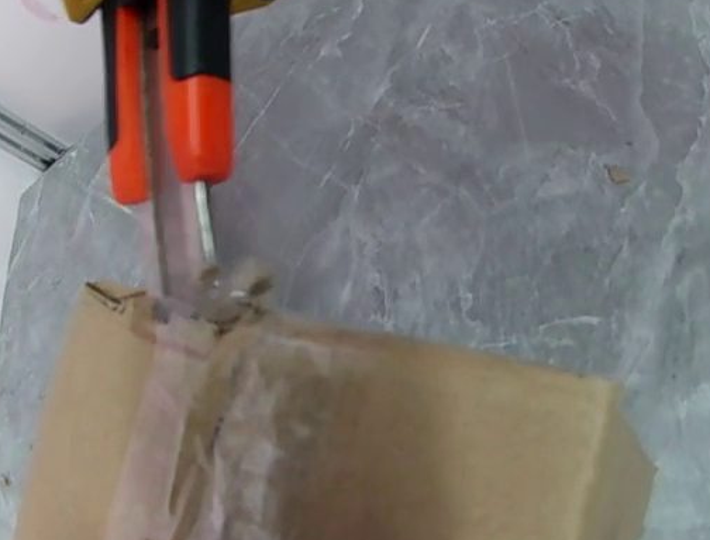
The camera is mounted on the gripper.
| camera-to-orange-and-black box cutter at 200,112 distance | 10.7 centimeters |
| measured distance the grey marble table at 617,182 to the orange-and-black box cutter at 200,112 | 20.5 centimeters |
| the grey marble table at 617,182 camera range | 24.9 centimeters |
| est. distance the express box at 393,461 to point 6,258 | 63.1 centimeters |
